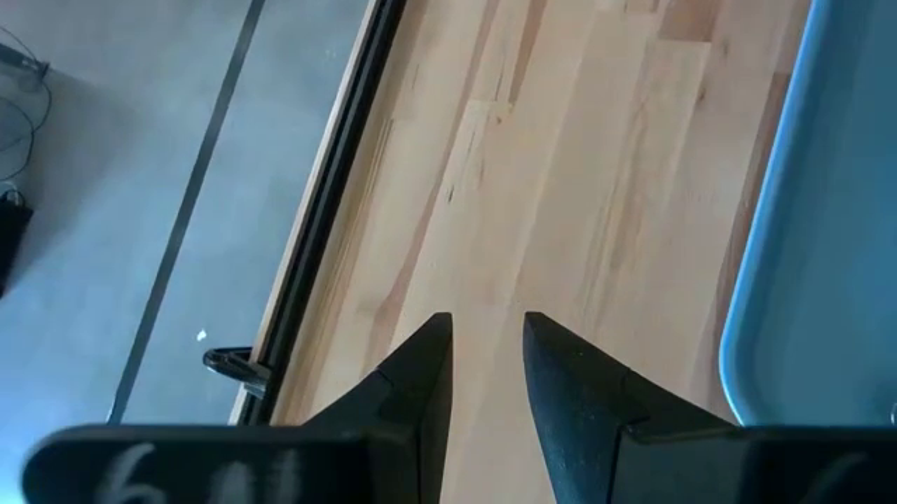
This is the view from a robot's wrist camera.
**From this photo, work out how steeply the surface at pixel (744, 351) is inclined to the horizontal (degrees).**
45 deg

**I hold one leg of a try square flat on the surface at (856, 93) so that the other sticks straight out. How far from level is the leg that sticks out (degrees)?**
88 deg

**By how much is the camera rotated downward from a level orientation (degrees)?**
67 deg

